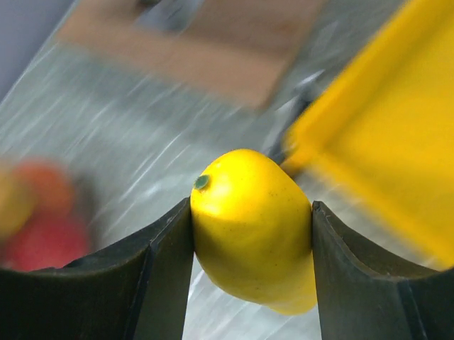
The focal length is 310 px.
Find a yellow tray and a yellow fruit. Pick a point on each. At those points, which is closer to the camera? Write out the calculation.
Yellow tray: pixel (430, 129), depth ~ 29.9 cm
Yellow fruit: pixel (250, 203), depth ~ 12.1 cm
Depths: 12.1 < 29.9
Closer to the camera: yellow fruit
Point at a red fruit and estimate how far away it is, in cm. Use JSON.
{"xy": [50, 244], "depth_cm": 33.8}
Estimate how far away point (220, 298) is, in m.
0.31
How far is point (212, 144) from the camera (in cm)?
37.4
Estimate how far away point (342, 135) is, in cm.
32.5
